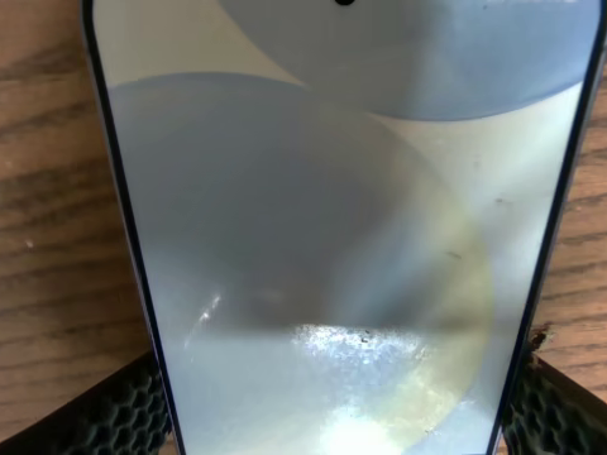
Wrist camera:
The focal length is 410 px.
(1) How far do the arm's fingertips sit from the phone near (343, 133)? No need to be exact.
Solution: about 6 cm
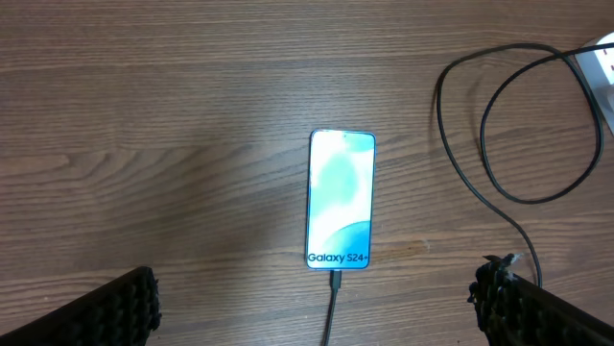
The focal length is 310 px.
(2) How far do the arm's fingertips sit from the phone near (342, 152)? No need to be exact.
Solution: about 27 cm
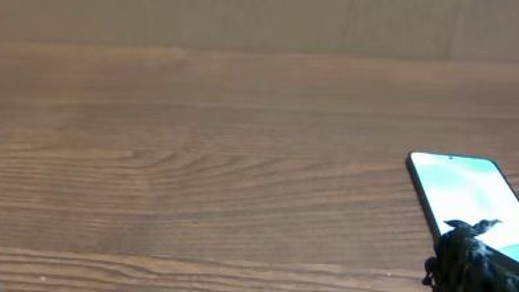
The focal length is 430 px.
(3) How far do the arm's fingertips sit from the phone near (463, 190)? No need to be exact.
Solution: about 34 cm
